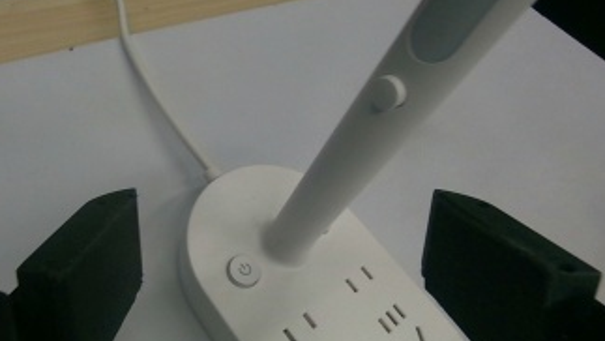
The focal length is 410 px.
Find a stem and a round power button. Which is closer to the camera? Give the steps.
Stem: at (354, 141), depth ~ 13.3 cm
Round power button: at (242, 272), depth ~ 19.0 cm
Depths: 13.3 < 19.0
Closer: stem
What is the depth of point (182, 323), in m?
0.202
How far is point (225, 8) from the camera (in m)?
0.380
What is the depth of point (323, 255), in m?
0.209
